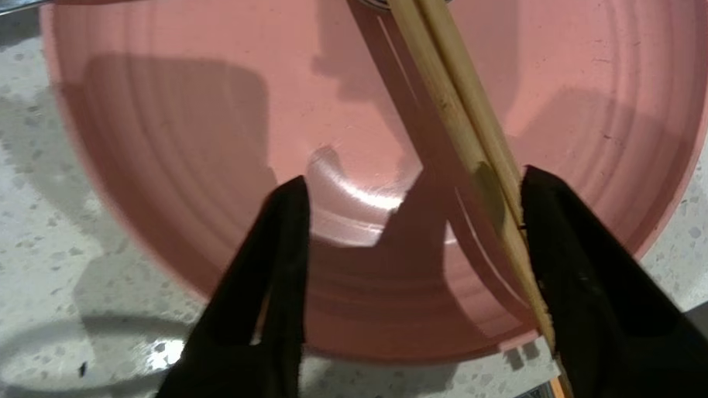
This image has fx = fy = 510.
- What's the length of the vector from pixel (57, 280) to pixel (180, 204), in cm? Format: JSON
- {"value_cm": 4.6}
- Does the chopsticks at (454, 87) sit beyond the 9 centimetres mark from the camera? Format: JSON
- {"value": true}
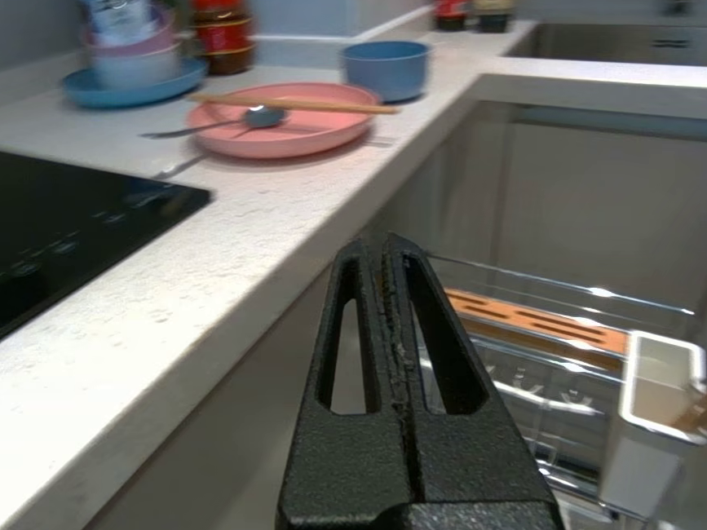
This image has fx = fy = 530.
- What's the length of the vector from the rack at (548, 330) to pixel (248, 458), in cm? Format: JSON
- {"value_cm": 44.1}
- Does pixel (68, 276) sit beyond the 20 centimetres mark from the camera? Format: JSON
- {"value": true}
